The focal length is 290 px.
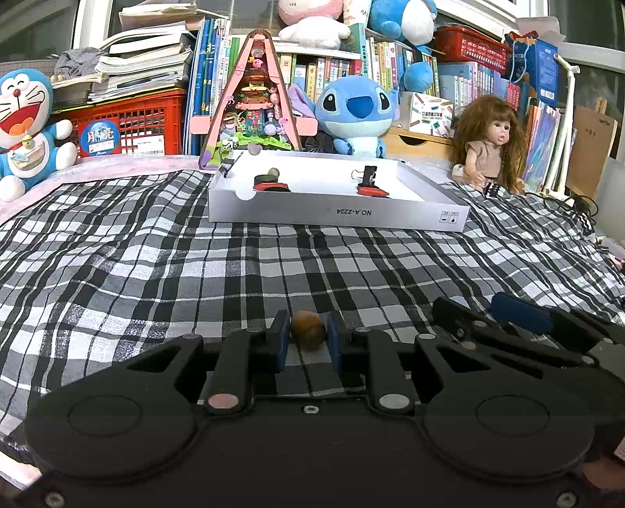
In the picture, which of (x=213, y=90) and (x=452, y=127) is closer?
(x=213, y=90)

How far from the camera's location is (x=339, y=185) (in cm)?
42.2

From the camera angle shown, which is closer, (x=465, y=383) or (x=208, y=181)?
(x=465, y=383)

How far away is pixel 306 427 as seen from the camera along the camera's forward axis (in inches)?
2.03

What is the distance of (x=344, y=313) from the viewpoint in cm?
19.0

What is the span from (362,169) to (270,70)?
9.18 inches

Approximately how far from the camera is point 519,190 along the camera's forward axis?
54.0cm

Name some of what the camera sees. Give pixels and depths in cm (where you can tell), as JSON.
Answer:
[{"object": "black binder clip", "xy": [368, 177], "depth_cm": 43.8}, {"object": "small brown nut-like ball", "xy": [308, 333]}]

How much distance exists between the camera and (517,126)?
0.504m

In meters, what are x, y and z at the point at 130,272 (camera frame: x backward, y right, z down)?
(-0.196, -0.141, 0.021)

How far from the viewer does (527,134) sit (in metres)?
0.624

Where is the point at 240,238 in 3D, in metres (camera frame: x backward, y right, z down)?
(-0.259, -0.063, -0.006)

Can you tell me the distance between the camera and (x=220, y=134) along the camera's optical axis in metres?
0.461

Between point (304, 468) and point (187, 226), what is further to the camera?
point (187, 226)

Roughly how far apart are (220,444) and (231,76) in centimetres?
48.5

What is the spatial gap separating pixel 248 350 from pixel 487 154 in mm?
671

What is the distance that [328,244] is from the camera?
0.268 m

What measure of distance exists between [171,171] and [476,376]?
18.88 inches
